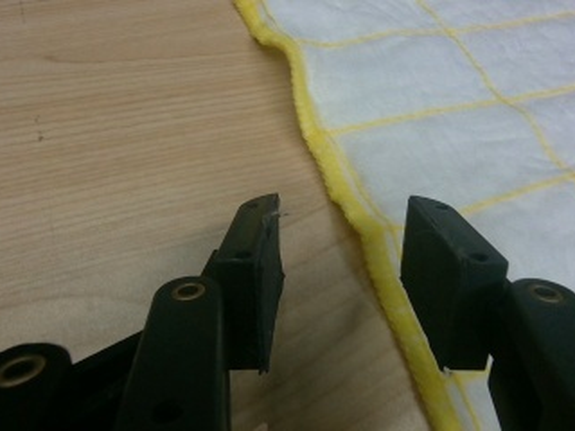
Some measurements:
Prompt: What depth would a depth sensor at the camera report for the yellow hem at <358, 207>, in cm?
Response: 13.1cm

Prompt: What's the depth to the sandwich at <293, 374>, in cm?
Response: sandwich not visible

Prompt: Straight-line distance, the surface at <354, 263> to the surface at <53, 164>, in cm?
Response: 10.4cm

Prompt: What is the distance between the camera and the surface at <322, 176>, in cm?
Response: 13.7cm

